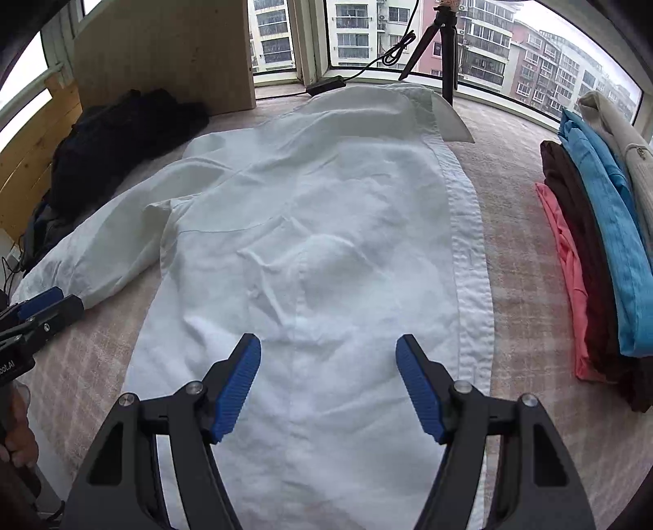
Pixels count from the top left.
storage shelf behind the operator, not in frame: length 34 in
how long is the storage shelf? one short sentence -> The storage shelf is 34 in long.
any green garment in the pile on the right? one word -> No
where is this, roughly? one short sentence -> It's indoors by a window, with apartment buildings outside.
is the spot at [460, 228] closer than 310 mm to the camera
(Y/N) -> Y.
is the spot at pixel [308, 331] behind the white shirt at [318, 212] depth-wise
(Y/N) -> N.
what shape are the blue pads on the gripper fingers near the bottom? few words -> flat, elongated strips
